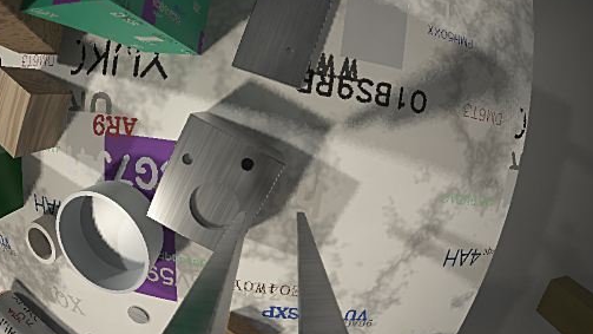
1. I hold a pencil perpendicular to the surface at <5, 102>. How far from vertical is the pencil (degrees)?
Roughly 0 deg
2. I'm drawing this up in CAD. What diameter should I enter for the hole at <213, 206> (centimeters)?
Roughly 3 centimetres
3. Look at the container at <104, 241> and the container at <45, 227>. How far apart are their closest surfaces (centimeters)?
Roughly 2 centimetres
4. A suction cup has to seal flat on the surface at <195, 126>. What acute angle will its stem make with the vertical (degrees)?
Roughly 0 deg
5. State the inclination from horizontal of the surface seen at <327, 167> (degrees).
Roughly 0 deg
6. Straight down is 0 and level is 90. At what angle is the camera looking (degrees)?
Roughly 13 deg
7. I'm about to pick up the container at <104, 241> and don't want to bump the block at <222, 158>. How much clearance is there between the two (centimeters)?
Roughly 1 centimetre
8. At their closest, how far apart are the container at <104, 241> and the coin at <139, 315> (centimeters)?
Roughly 4 centimetres
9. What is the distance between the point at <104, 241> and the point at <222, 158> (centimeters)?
Roughly 13 centimetres
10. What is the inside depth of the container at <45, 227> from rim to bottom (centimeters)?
Roughly 2 centimetres
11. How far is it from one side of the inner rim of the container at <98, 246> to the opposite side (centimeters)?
Roughly 7 centimetres
